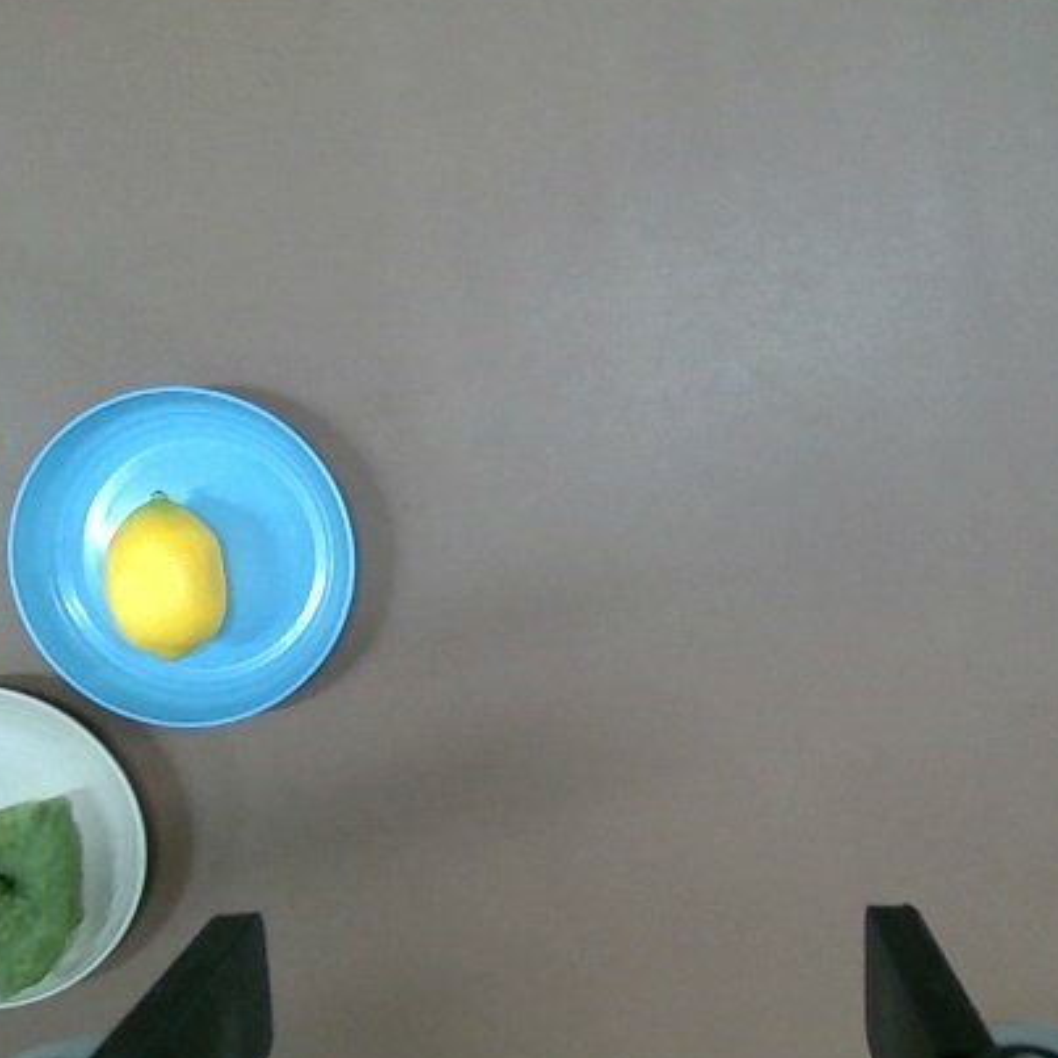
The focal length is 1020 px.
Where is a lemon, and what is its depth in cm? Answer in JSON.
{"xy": [166, 581], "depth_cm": 54.2}
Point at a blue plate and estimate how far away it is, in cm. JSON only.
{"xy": [219, 455], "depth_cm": 59.4}
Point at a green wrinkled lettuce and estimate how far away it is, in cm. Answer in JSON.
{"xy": [9, 870], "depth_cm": 59.1}
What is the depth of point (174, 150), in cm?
58.4
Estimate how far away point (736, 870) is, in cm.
63.9
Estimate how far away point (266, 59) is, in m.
0.58
